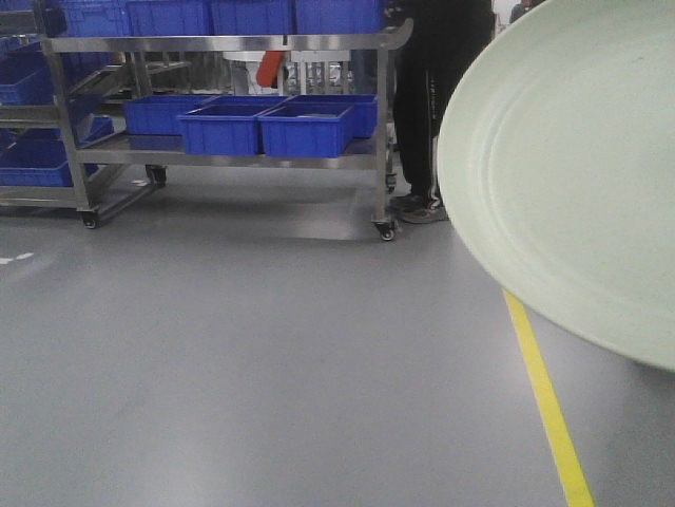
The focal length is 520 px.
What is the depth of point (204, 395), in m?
1.469
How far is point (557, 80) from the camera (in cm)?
29.1
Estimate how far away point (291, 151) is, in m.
2.246
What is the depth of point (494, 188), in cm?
26.8
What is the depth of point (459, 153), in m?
0.273
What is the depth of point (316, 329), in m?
1.761
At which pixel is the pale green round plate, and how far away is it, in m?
(557, 146), 0.269 m
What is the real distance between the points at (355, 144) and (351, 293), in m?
0.864
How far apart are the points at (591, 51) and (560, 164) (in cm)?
8.2
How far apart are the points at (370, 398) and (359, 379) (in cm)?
8.7
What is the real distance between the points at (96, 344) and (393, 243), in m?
1.298
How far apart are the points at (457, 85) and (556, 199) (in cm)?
8.1
